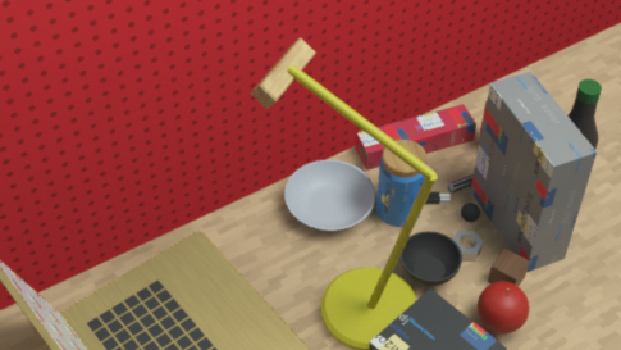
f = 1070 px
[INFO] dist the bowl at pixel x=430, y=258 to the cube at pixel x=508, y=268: 0.11 metres
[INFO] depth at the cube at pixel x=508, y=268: 1.45 metres
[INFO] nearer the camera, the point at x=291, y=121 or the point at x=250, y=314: The point at x=250, y=314
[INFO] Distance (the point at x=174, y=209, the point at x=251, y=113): 0.24 metres
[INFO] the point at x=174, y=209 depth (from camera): 2.03 metres
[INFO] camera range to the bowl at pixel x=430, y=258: 1.50 metres
